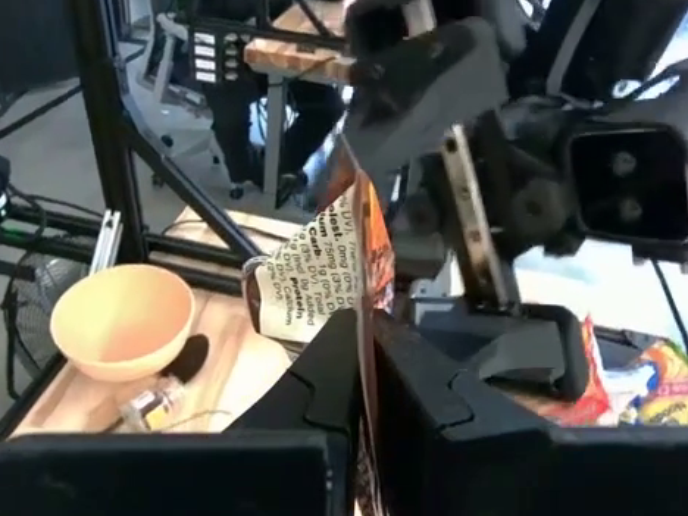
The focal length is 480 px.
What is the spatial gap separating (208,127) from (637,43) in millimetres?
2782

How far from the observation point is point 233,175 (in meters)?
2.163

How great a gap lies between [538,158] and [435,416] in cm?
14.9

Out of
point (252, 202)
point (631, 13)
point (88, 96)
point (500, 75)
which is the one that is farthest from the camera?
point (252, 202)

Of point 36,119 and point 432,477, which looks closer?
point 432,477

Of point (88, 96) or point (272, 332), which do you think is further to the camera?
point (88, 96)

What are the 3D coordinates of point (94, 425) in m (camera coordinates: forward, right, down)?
(0.487, -0.260, 0.175)

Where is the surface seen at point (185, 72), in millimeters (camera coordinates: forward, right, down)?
(1786, -603, -705)

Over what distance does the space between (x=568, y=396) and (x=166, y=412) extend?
1.334ft

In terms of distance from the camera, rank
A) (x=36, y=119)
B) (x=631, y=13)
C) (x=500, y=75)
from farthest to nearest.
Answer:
(x=36, y=119) > (x=631, y=13) > (x=500, y=75)

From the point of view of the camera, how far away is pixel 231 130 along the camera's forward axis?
199.4 cm

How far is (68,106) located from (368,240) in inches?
133.30

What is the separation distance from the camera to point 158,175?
1.801 feet

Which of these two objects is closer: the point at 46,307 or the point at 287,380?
the point at 287,380

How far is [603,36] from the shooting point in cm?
20.7

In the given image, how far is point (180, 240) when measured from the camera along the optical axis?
27.67 inches

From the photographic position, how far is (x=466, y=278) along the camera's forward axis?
209 millimetres

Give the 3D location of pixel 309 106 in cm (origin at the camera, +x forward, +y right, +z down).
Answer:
(199.4, -14.7, -63.4)

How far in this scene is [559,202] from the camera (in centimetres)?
18.6

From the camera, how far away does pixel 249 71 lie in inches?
64.76

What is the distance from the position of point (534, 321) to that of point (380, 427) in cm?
12.5

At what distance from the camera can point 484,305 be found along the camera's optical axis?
21.0 cm

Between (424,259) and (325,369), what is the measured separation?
0.137m
